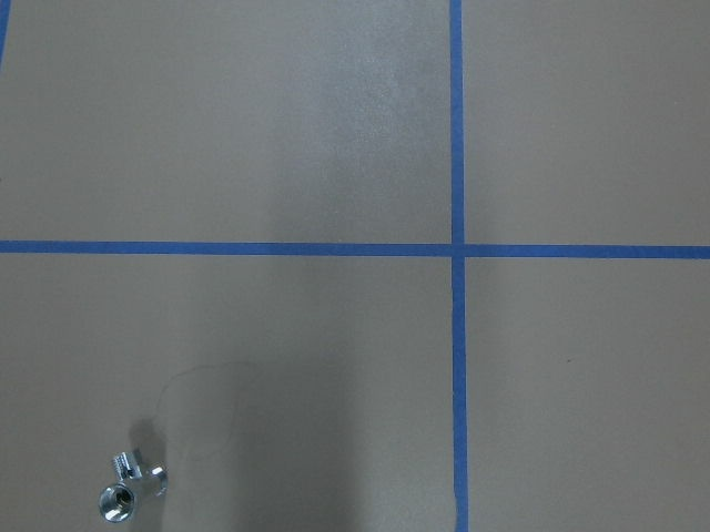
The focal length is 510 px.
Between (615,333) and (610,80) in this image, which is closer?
(615,333)

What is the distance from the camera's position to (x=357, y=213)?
0.41m

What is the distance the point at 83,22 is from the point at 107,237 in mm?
198

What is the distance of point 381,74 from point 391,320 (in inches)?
8.10

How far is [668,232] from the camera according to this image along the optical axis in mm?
397

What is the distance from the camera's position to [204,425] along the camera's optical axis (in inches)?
15.29

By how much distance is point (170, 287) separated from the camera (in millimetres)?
407

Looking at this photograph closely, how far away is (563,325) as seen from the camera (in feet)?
1.28

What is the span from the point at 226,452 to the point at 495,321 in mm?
226

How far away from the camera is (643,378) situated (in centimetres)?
38.0

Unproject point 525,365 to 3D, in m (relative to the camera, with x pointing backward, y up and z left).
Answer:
(-0.385, -0.076, -0.128)

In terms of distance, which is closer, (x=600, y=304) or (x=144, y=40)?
(x=600, y=304)

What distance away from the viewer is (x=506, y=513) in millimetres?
369

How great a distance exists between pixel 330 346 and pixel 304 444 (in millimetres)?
75

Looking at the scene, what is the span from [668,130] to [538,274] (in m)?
0.16

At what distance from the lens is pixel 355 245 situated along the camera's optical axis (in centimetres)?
40.6

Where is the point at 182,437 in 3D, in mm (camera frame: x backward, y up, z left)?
(-388, -131, 131)

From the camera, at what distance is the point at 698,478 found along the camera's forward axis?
367mm

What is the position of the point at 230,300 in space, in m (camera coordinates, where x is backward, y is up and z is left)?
(-0.403, -0.029, 0.099)

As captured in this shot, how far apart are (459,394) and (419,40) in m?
0.29

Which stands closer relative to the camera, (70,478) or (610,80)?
(70,478)
